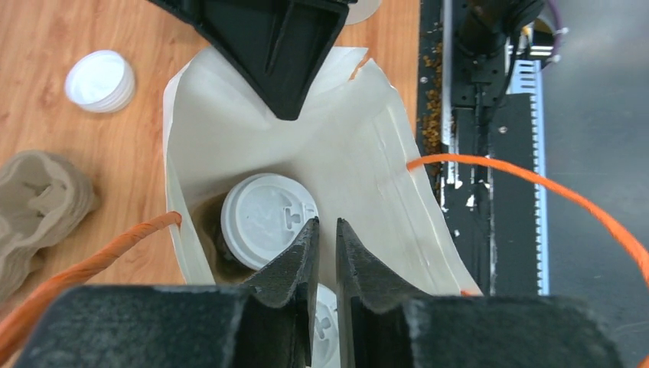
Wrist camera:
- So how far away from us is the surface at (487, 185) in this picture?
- ~42.2 cm
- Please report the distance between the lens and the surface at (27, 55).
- ~51.6 cm
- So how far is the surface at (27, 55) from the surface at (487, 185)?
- ~71.6 cm
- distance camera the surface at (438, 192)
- ~42.9 cm
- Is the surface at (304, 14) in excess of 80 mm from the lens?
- Yes
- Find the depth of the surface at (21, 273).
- ~40.0 cm
